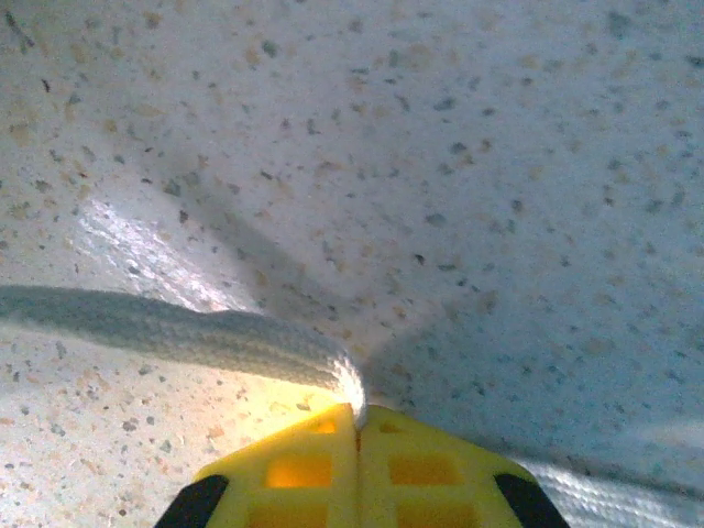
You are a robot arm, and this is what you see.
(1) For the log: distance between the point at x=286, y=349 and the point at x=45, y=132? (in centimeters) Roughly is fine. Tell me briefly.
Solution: About 6 centimeters.
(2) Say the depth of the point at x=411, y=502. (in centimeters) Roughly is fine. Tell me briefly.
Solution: 6 centimeters from the camera.
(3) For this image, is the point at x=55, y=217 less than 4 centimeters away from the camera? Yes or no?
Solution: No.
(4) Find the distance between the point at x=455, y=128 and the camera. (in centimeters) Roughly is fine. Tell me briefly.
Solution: Somewhere near 8 centimeters.
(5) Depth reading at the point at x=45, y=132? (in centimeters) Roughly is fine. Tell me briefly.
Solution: The point at x=45, y=132 sits about 8 centimeters away.
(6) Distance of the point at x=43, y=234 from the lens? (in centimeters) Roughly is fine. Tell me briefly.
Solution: Depth: 9 centimeters.
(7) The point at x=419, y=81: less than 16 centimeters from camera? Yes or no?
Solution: Yes.
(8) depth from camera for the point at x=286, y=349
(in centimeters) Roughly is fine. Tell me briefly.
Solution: That's 9 centimeters.
